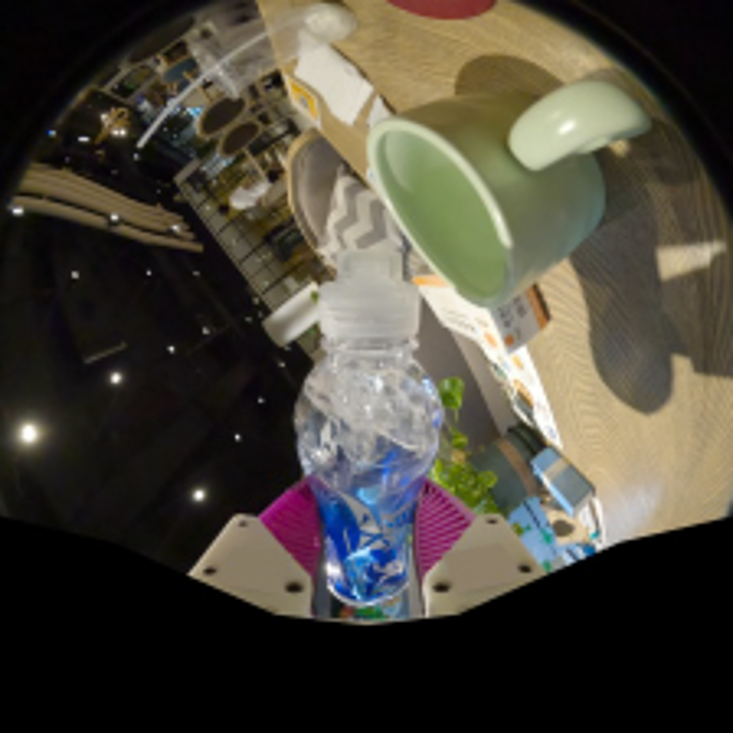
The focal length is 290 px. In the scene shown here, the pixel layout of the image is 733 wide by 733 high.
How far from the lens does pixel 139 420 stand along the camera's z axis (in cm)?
214.6

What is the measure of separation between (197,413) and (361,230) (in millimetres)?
3161

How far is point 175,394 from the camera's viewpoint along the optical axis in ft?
9.39

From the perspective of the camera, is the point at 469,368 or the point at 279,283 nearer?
the point at 469,368

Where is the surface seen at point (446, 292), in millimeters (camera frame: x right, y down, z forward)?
(73, -67, 253)

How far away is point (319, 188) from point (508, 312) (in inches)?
44.28

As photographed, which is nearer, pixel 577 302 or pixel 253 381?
pixel 577 302

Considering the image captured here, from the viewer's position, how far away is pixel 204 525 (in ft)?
7.16

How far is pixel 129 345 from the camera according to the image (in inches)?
96.17

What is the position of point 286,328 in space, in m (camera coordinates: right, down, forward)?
(-1.556, -0.684, 5.250)

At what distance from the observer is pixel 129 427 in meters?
1.98

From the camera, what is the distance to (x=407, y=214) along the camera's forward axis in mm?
145

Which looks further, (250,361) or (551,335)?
(250,361)

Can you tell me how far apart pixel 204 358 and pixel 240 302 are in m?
2.05

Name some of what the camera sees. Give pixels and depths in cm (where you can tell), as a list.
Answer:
- green mug (485, 191): 6.6 cm
- clear plastic bottle (368, 443)

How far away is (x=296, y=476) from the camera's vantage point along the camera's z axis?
123.73 inches

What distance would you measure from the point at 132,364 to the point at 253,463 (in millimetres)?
2060

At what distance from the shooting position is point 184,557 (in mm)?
1702
